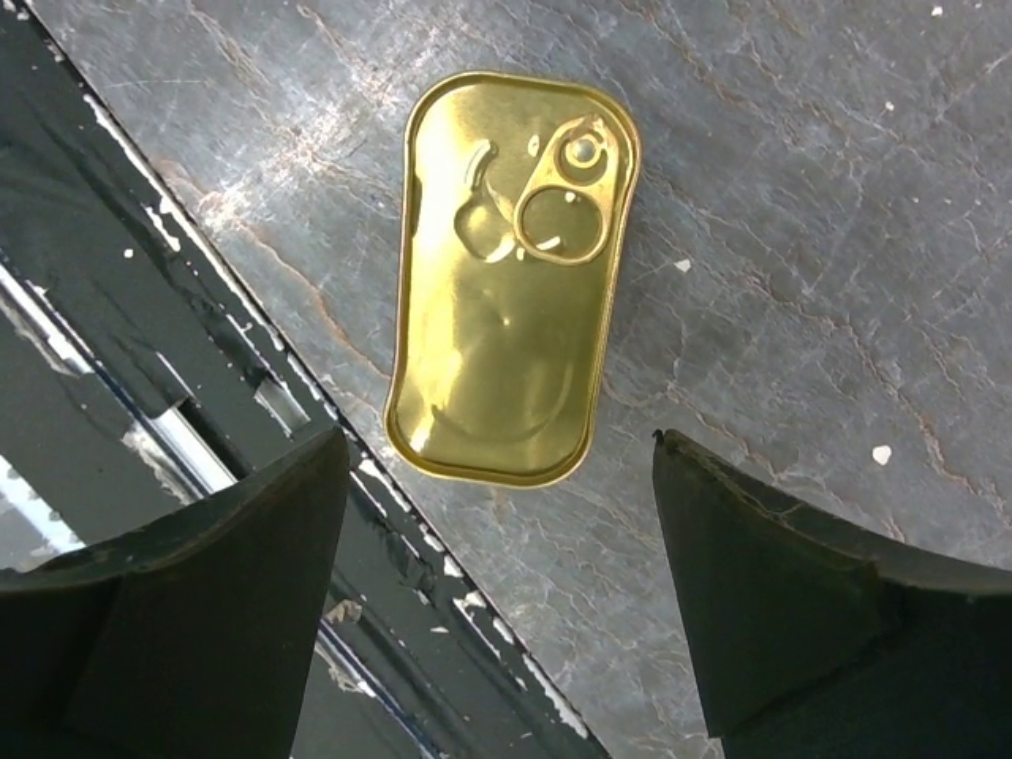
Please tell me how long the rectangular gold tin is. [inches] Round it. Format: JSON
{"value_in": 4}
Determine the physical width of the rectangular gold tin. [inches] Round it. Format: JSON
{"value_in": 2}
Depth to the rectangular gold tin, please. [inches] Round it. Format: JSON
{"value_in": 6}
